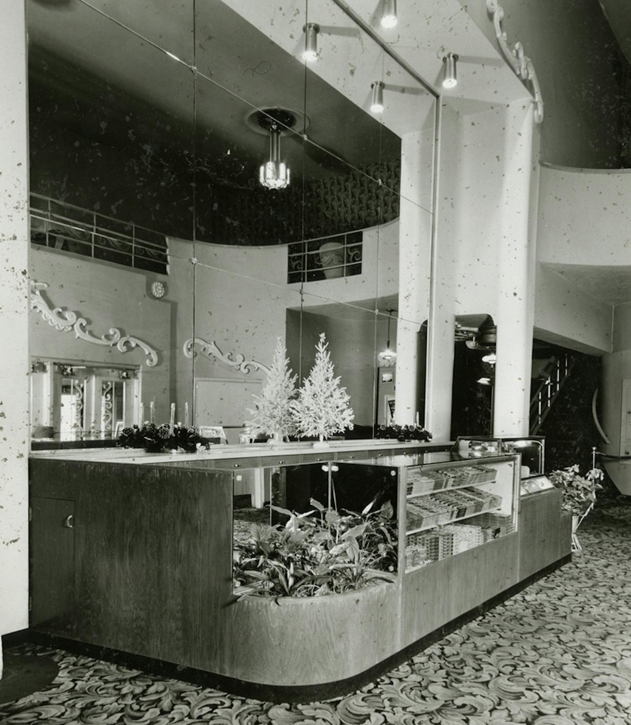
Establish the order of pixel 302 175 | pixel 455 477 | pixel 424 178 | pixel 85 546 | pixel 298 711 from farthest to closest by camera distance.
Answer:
pixel 424 178 → pixel 302 175 → pixel 455 477 → pixel 85 546 → pixel 298 711

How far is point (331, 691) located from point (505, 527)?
241cm

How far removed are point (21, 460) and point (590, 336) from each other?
10.1 m

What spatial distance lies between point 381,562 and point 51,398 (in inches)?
95.3

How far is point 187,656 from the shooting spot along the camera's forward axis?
135 inches

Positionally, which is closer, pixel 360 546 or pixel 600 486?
pixel 360 546

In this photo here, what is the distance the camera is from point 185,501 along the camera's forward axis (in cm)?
347

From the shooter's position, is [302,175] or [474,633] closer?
[474,633]

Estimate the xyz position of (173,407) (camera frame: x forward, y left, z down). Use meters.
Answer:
(5.16, 1.14, 0.36)

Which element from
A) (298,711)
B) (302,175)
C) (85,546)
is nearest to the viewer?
(298,711)

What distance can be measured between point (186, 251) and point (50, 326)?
1.39 metres

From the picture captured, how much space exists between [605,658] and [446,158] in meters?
6.66

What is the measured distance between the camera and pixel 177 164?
5293 mm

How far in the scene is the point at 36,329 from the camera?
168 inches

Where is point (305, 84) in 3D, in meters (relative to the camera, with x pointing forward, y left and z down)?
(6.72, 0.10, -2.90)

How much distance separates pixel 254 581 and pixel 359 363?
4305 millimetres

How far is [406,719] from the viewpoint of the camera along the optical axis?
315 centimetres

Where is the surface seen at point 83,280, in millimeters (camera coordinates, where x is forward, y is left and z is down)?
(4551, 1642, -580)

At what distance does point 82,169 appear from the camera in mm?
4625

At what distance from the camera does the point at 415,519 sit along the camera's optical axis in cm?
402

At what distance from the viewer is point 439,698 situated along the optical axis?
339 cm

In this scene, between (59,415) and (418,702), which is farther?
(59,415)

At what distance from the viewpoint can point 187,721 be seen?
3.05 metres
